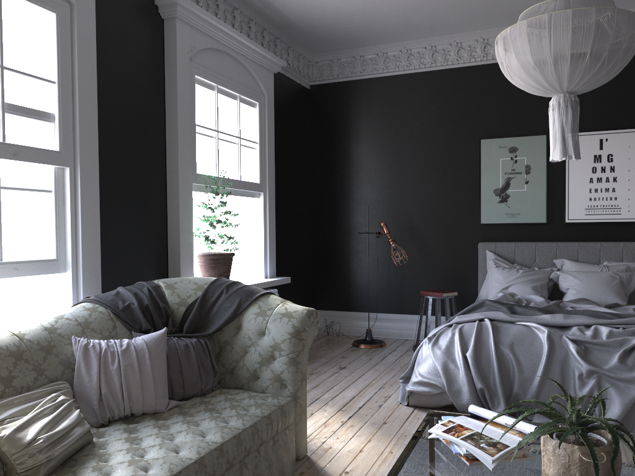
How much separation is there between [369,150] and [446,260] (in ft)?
5.93

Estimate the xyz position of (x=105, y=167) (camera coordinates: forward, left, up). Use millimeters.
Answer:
(4183, 1616, 624)

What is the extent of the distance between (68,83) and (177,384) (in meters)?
2.15

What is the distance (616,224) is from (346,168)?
3.41 meters

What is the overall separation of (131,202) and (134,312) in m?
1.32

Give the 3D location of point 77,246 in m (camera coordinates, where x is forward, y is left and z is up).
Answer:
(3.81, 1.66, 0.02)

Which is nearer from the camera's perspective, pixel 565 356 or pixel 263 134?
pixel 565 356

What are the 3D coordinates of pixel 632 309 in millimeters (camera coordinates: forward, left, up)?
(4983, -2858, -549)

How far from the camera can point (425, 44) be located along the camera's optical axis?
7058 mm

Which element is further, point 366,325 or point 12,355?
point 366,325

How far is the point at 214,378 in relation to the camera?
137 inches

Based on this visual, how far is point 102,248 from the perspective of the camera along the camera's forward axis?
13.6 feet

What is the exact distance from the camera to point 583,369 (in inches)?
158

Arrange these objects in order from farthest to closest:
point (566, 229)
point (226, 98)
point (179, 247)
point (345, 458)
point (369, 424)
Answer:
point (566, 229), point (226, 98), point (179, 247), point (369, 424), point (345, 458)

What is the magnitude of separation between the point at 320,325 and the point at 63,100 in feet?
16.2

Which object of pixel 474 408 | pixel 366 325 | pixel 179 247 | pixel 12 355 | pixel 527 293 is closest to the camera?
pixel 474 408

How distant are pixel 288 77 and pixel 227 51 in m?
1.70

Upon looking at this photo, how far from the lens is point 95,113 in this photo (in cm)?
391

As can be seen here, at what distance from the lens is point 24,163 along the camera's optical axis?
350 centimetres

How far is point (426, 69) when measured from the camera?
7117mm

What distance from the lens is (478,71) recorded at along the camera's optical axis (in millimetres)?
6904

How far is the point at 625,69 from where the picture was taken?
20.6 ft

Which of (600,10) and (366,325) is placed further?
(366,325)
